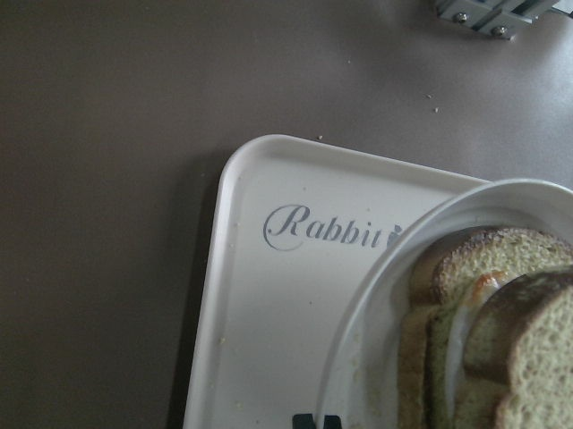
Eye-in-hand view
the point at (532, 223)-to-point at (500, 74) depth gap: 108 millimeters
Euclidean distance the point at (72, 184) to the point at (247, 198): 90 millimeters
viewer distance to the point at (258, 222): 235 millimeters
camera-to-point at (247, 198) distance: 235 millimeters
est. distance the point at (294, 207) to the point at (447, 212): 90 millimeters
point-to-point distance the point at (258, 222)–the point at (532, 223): 137 millimeters
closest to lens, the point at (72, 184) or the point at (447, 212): the point at (447, 212)
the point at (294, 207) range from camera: 242 millimeters
